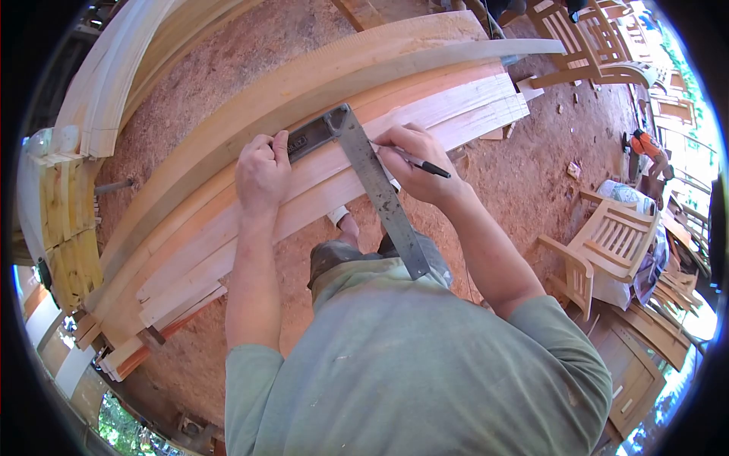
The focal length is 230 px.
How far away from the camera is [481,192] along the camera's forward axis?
1.360 m

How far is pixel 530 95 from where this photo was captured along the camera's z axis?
109.8cm

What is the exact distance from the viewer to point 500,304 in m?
0.334

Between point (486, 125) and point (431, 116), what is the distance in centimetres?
11.8

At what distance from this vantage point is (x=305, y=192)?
14.63 inches

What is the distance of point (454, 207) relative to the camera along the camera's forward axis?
306mm

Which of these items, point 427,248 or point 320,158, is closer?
point 320,158

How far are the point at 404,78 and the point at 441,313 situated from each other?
0.411 m

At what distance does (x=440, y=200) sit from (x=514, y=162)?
139.1 cm

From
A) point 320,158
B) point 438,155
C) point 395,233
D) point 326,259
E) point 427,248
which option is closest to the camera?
point 438,155

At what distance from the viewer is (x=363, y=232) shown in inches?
53.28

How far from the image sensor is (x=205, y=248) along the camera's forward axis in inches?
14.78

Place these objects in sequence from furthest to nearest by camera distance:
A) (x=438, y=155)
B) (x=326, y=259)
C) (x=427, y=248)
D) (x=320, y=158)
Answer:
(x=427, y=248) > (x=326, y=259) > (x=320, y=158) > (x=438, y=155)

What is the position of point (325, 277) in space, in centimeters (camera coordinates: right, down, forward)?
(-10.7, 11.4, 54.3)

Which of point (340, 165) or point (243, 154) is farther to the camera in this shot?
point (340, 165)

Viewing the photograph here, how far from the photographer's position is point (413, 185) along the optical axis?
296 millimetres

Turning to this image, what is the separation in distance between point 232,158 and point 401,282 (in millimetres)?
400

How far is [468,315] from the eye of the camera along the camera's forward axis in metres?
0.296

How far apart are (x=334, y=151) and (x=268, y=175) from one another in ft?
0.371

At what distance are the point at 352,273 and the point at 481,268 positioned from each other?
0.293 meters

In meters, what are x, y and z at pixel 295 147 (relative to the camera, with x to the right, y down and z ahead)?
(-0.120, -0.132, 0.342)

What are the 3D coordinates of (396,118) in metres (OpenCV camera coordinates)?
(0.042, -0.184, 0.353)

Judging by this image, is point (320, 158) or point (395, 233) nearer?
point (320, 158)
